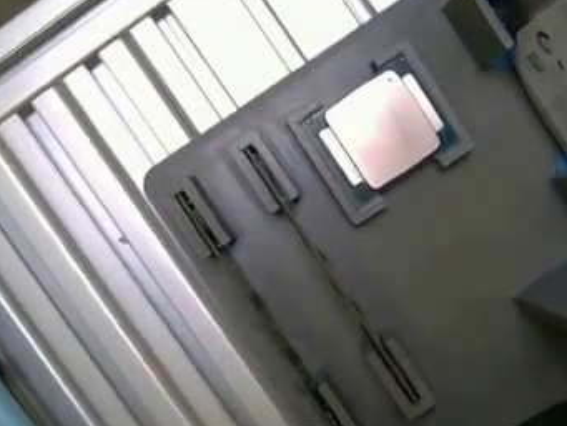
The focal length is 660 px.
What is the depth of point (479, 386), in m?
0.31
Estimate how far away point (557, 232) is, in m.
0.30
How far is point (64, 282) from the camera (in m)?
0.32
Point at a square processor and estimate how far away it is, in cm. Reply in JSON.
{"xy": [384, 128], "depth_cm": 29.1}
